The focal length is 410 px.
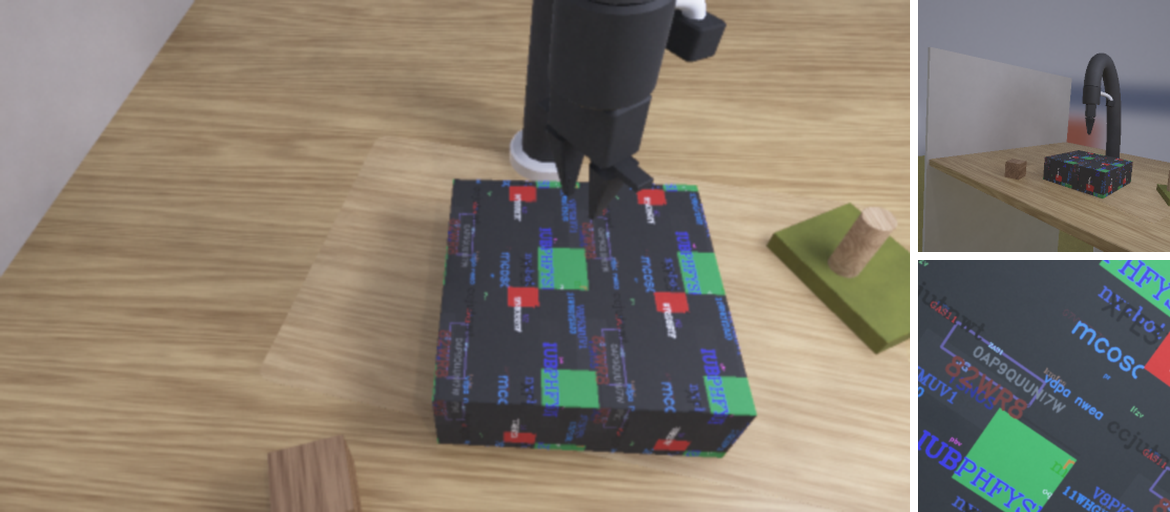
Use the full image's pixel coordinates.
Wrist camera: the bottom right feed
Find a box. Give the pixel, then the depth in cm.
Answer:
[1044, 411], 20.2 cm

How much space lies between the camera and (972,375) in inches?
7.87

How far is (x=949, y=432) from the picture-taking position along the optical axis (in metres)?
0.203

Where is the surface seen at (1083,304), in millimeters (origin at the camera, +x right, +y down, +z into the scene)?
(19, -39, 197)

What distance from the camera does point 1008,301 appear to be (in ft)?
0.645

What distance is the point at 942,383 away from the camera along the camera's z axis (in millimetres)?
200

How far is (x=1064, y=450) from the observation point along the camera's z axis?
0.672 feet

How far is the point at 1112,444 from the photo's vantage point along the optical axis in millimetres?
205

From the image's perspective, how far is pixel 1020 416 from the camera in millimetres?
202

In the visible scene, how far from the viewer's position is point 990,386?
201 mm

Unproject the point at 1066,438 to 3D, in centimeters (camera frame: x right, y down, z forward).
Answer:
(1.1, 2.6, 20.4)
